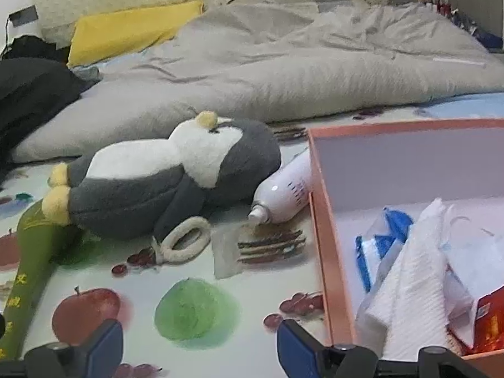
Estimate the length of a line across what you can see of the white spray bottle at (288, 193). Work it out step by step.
Physical size ≈ 5.8 cm
Endpoints: (272, 175), (303, 209)
Size in the image = √((303 - 272)² + (209 - 175)²) = 46 px
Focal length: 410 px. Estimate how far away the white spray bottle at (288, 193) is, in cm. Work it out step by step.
Distance from the camera = focal length · physical size / size in the image = 410 · 5.8 / 46 = 51.7 cm
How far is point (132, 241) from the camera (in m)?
0.553
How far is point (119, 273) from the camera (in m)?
0.502
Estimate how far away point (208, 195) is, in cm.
53.3
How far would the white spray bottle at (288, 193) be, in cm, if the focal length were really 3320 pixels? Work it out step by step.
Distance from the camera = focal length · physical size / size in the image = 3320 · 5.8 / 46 = 418.6 cm
